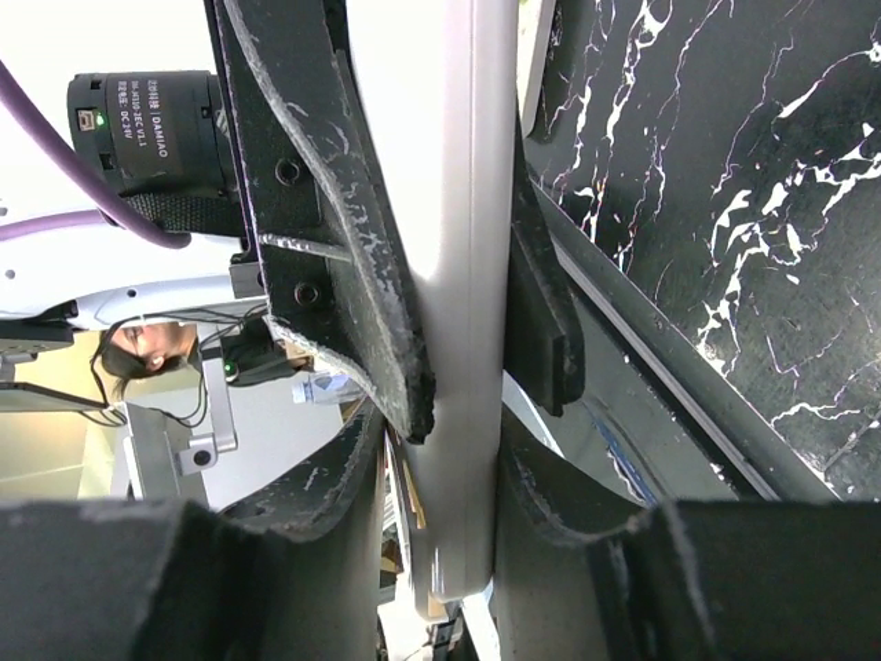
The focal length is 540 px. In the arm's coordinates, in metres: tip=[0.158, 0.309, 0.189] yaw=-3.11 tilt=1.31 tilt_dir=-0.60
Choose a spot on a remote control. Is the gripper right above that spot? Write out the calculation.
Remote control: at (468, 277)
Where the gripper would land: (878, 346)
Error right in the image: about 0.055 m (measured in the arm's xy plane; from this camera angle, the point appears left of the landing spot)
Error up in the image: about 0.044 m
Image right, in the arm's axes = (cos(yaw), sin(yaw)) = (cos(-3.11), sin(-3.11)) = (-1.000, -0.032)
Image up, in the arm's axes = (-sin(yaw), cos(yaw)) = (0.032, -1.000)
Move = error right * image right + error up * image up = 0.055 * (-1.000, -0.032) + 0.044 * (0.032, -1.000) = (-0.054, -0.046) m
Target = tip + move = (0.158, 0.309) + (-0.054, -0.046) = (0.104, 0.263) m
Length of the move = sqrt((-0.054)^2 + (-0.046)^2) = 0.071 m
Lined up (within 0.02 m)? 0.071 >= 0.02, so no
